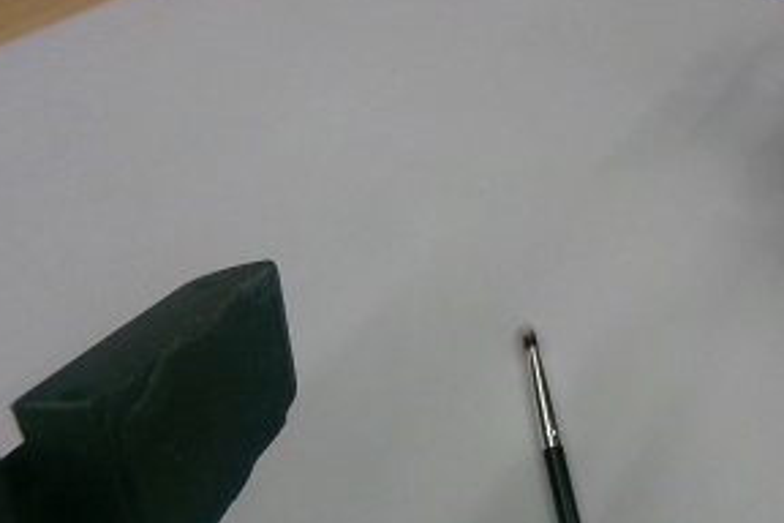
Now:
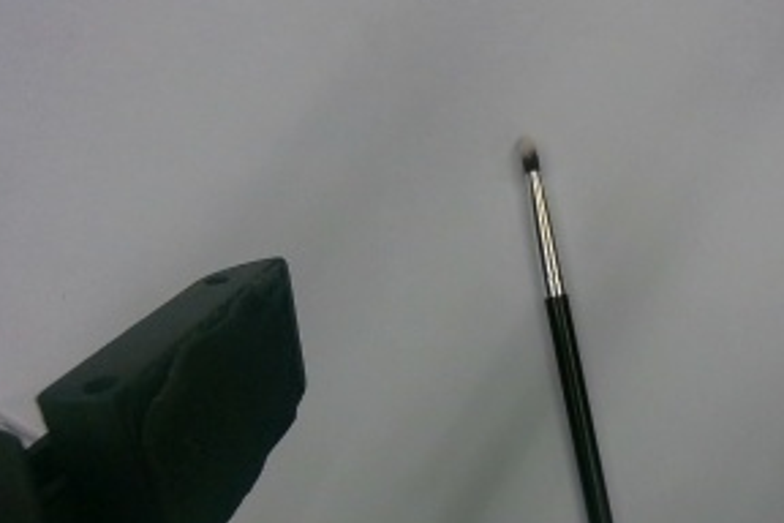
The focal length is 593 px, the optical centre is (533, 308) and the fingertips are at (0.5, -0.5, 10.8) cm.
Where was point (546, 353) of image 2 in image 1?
[544, 500]
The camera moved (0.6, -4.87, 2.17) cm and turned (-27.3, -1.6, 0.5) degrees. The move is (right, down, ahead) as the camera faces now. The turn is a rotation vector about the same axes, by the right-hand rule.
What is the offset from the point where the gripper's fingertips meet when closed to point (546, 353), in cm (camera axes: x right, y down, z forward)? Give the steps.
Same point in image 1: (544, 500)
Lens distortion: small
Corrected for the turn = (544, 500) rotated by (27.3, 1.6, -0.5) degrees = (561, 210)
Shift in y = 210 - 353 = -143 px
Pixels from centre = 210 - 308 = -98 px
Depth = (focal length * move down - pixels from centre * move ahead) / shift = (593 * (-4.87) - (-98) * 2.17) / (-143) = (-2887.91 - (-212.66)) / (-143) = -2675.25 / (-143) = 18.7 cm
Right of the camera = (x - centre x) * depth / focal length = (546 - 533) * 18.7 / 593 = 0.4 cm
Down from the camera = (y - centre y) * depth / focal length = (353 - 308) * 18.7 / 593 = 1.4 cm
From the fingertips = (right, down, depth) - fingertips = (0.4, 1.4, 18.7) - (0.5, -0.5, 10.8) = (-0.1, 1.9, 7.9) cm
Would closing now pinch that exact spot? no
